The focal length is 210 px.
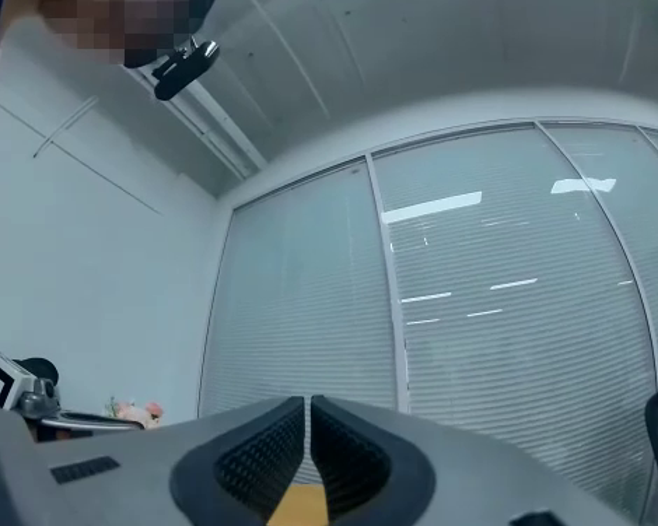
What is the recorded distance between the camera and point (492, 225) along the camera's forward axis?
0.788 meters

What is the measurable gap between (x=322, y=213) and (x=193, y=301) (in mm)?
1042

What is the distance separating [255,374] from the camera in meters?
0.876

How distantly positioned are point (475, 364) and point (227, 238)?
1585mm

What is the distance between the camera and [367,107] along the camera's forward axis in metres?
1.541

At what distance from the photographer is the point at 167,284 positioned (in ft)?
3.705

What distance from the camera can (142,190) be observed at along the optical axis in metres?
1.115

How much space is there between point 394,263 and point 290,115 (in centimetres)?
200.7

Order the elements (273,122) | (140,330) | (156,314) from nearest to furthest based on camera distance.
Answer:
(140,330) < (156,314) < (273,122)

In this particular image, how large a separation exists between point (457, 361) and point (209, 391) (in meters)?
1.202

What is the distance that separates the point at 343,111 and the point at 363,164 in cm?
79.4

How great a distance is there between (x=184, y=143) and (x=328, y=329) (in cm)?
200.1

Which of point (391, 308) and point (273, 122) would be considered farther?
point (273, 122)

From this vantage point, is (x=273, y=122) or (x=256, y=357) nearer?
(x=256, y=357)

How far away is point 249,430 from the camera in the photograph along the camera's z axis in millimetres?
60

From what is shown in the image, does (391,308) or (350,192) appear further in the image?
(350,192)

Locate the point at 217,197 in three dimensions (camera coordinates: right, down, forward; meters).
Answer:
(-1.006, -0.626, 1.778)

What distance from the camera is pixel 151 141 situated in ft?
4.088

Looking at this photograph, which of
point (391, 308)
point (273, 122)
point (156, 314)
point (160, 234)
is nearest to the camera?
point (391, 308)

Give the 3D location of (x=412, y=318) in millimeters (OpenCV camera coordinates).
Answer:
(315, 200, 755)

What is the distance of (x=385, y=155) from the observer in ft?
3.940

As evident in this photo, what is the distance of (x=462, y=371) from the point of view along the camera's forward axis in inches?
23.92

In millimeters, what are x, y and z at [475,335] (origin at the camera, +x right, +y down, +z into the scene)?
(518, 235, 645)
